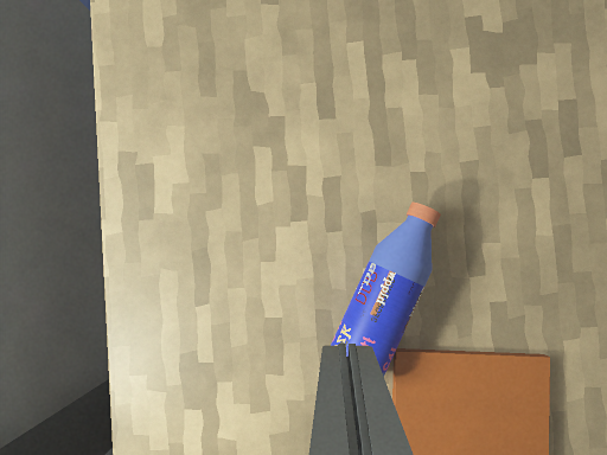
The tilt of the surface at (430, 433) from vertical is 90°.
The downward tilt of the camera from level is 87°.
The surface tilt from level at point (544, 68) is 0°.
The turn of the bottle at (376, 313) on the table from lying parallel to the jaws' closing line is 66°.
